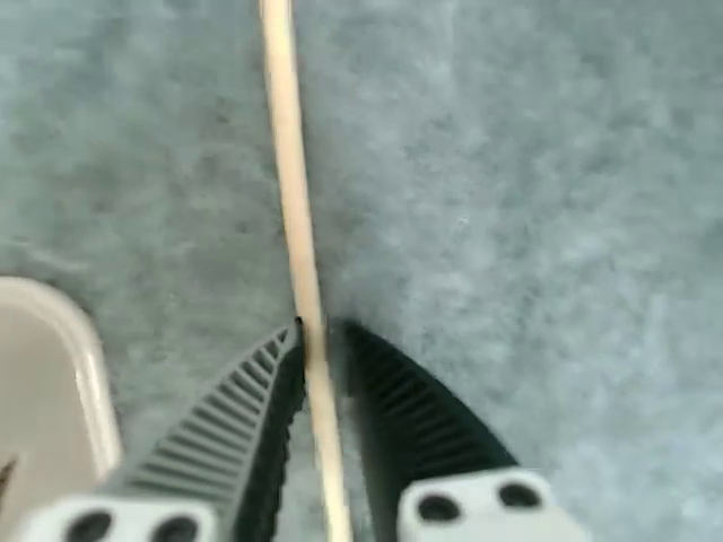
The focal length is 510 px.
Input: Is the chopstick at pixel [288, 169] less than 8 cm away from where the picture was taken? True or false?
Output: false
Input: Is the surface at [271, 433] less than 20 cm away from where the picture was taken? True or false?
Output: true
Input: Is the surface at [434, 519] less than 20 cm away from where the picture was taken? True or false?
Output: true
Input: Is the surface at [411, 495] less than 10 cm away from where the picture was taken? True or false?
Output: true
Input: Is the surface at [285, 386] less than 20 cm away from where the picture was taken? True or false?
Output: true
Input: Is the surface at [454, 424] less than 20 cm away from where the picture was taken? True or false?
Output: true
